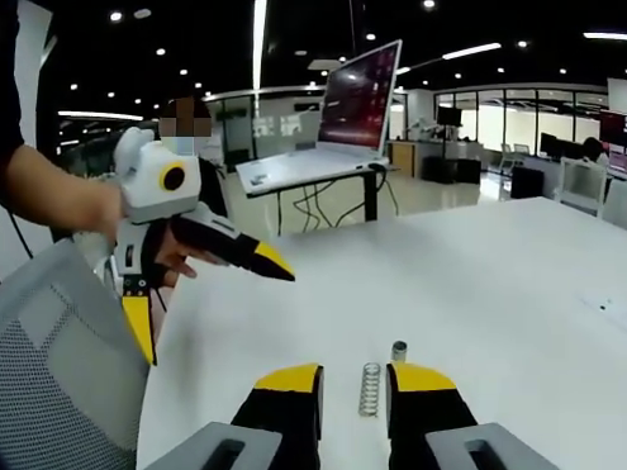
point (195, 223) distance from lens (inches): 9
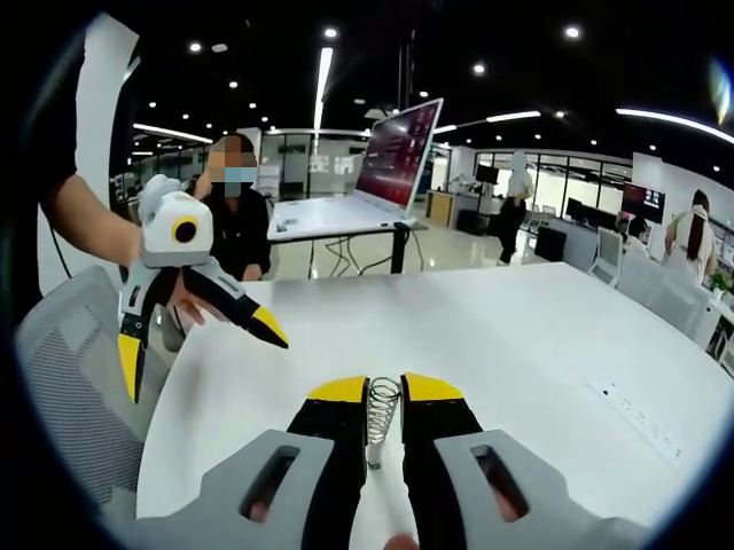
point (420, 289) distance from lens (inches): 21
